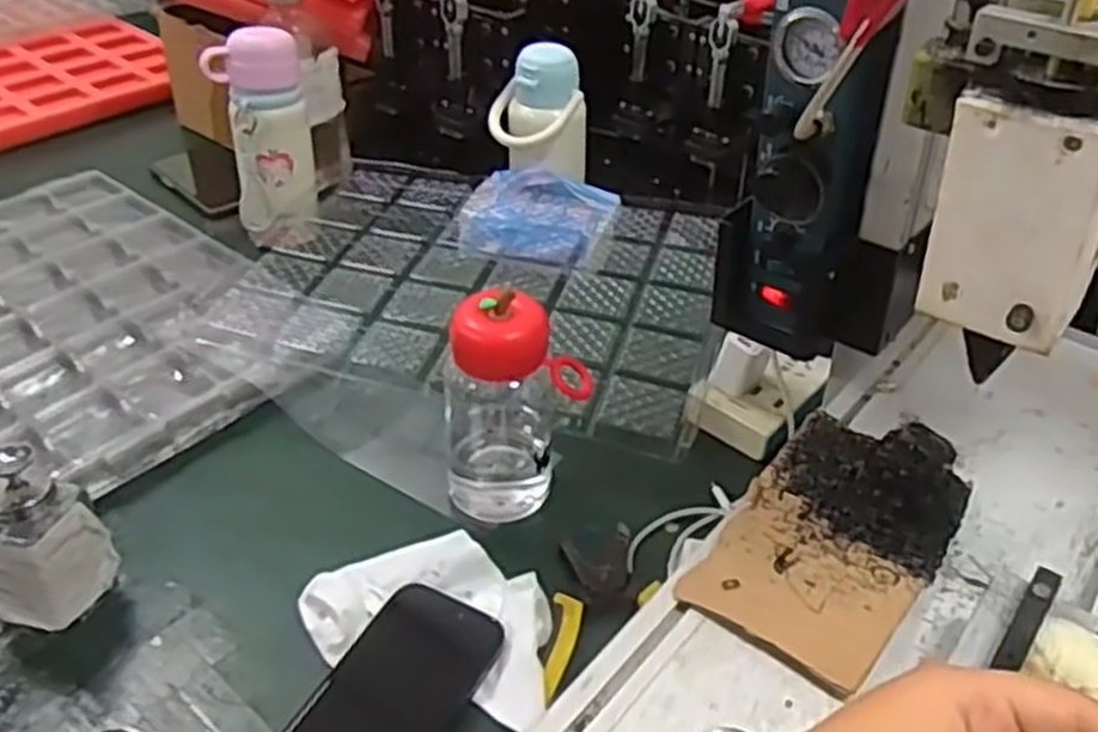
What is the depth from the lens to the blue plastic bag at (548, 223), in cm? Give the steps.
Edge pixels: (465, 204), (609, 227)
Real size across the line of sight ≈ 14.6 cm
Size in pixels = √((609 - 465)² + (227 - 204)²) = 146 px
Focal length ≈ 940 px
Depth = focal length × real size / size in pixels = 940 × 14.6 / 146 = 94.0 cm
